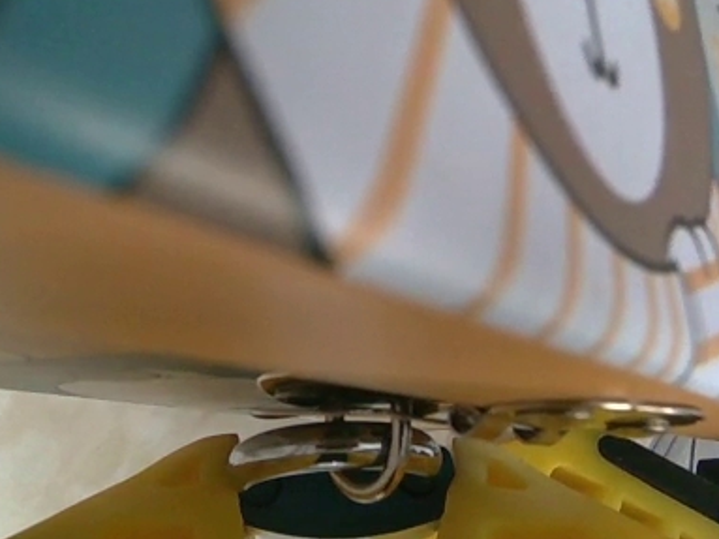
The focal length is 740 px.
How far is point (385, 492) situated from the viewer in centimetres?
8.0

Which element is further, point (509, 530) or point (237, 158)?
point (509, 530)

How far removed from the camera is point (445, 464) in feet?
0.278

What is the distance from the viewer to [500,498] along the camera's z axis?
7.8cm

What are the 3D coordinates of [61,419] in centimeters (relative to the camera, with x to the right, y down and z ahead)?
(-5.7, 2.8, 14.0)

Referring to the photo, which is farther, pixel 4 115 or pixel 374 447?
pixel 374 447

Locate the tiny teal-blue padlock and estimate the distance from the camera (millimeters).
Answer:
(312, 504), 78 millimeters

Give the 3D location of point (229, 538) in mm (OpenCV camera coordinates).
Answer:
(-12, 25, 70)

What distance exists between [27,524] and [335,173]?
4.97 inches

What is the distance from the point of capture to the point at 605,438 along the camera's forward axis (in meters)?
0.136

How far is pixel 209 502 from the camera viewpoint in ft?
0.249

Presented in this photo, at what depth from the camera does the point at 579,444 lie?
0.439 feet

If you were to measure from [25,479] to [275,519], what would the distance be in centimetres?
8.3

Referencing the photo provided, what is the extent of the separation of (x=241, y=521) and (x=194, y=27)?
0.051m

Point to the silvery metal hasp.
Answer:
(312, 399)

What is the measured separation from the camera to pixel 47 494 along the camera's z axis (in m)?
0.141

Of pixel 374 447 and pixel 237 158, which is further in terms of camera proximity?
pixel 374 447

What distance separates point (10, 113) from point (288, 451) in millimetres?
57

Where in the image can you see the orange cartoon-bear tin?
(498, 44)

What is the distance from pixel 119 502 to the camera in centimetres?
7.5
